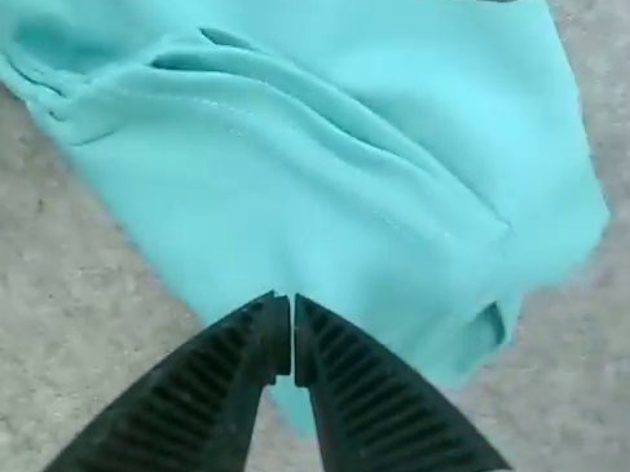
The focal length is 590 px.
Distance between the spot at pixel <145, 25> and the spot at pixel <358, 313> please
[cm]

Somewhere around 10.2 centimetres.

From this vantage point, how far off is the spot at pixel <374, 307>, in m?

The spot at pixel <374, 307> sits about 0.179 metres away.

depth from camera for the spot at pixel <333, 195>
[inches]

The spot at pixel <333, 195> sits about 6.6 inches away.

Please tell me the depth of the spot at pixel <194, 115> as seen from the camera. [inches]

Approximately 6.4 inches.

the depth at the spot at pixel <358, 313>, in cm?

18.0 centimetres from the camera.

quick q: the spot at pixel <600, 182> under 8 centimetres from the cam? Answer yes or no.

No

